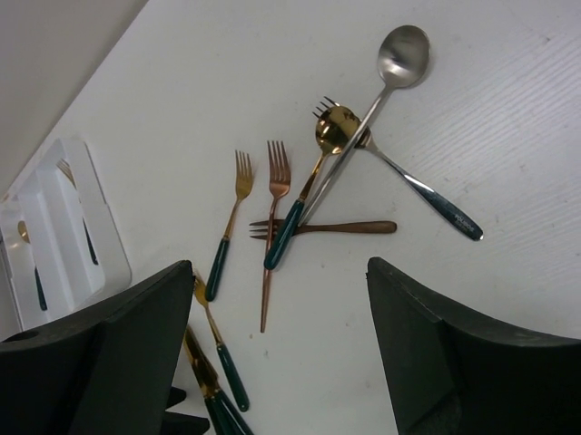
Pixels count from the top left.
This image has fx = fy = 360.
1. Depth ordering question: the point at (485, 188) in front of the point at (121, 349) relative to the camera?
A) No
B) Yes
A
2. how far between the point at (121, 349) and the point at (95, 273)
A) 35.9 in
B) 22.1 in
B
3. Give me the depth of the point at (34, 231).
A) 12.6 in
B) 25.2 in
B
